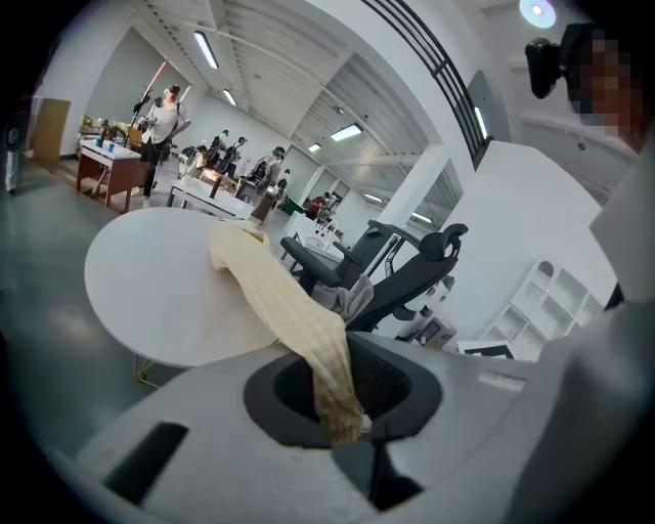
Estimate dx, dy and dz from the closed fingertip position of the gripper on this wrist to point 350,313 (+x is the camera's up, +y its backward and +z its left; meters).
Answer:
(-0.192, -0.539, -0.074)

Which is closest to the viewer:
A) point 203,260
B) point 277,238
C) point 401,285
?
point 203,260

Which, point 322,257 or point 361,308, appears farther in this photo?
point 322,257

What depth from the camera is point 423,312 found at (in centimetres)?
144.7

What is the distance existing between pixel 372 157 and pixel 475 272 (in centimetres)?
341.1

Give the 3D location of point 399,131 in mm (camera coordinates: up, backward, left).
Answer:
(2041, -1964, -1096)

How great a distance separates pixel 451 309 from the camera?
1535 mm

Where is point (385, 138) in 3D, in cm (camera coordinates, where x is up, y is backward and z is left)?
(224.3, -239.9, -100.7)

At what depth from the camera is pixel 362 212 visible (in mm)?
5413

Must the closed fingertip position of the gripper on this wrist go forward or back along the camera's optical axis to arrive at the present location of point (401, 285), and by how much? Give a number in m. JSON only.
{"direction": "forward", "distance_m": 0.485}

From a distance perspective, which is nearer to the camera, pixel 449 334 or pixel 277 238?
pixel 449 334

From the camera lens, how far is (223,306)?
222 mm

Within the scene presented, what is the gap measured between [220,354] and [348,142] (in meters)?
4.493

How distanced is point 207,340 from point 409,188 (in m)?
2.038

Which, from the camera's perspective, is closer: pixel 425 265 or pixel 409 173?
pixel 425 265

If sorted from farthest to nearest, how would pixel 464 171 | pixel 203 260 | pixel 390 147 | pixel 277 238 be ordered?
pixel 277 238 → pixel 390 147 → pixel 464 171 → pixel 203 260

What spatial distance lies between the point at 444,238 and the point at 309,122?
4524 millimetres

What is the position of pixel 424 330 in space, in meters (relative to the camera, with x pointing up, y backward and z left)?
(-0.681, -1.243, -0.865)

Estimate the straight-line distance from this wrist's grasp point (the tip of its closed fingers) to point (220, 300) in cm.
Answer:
23.1

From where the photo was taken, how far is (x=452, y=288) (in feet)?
5.317

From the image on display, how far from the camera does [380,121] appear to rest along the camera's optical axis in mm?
1995

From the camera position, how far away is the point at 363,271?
1123mm

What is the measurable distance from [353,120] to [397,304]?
3.371m

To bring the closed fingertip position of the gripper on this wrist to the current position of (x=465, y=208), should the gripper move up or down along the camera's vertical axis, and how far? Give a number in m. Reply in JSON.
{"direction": "up", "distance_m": 0.780}

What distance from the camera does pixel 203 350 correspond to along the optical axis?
0.488ft

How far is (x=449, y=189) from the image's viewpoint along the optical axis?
6.935 feet

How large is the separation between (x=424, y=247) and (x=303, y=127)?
4.905 m
